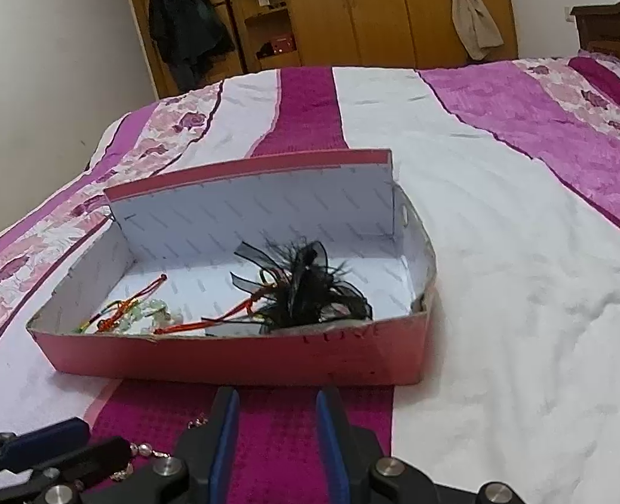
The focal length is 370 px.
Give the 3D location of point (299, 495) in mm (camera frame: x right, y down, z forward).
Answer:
(-3, 106, 135)

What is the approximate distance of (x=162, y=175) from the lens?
30.5cm

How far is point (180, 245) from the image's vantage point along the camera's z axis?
0.346 m

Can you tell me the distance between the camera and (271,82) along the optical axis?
1.125 m

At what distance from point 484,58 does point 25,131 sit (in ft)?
9.560

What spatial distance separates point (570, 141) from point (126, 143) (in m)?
1.190

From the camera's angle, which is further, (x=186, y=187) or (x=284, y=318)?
(x=186, y=187)

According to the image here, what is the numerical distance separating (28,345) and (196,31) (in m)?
2.983

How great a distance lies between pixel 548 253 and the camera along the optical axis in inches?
10.38

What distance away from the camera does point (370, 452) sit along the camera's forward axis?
80 mm

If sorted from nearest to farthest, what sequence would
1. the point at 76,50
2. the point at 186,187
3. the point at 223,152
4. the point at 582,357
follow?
the point at 582,357
the point at 186,187
the point at 223,152
the point at 76,50

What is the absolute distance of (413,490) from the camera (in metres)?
0.063

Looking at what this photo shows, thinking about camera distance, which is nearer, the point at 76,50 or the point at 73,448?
the point at 73,448

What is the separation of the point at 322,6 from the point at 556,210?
94.90 inches

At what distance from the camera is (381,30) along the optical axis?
2.145 metres

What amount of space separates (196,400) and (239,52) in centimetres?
310.0

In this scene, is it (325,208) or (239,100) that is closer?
(325,208)

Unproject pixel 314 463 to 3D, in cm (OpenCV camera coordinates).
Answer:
(0.4, 9.7, 15.0)

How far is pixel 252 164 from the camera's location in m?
0.293

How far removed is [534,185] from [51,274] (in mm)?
590

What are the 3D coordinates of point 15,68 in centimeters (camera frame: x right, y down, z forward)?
(-160.5, -114.8, 139.2)

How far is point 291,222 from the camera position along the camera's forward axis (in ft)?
1.061

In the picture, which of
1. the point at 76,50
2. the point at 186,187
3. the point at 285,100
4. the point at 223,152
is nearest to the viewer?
the point at 186,187
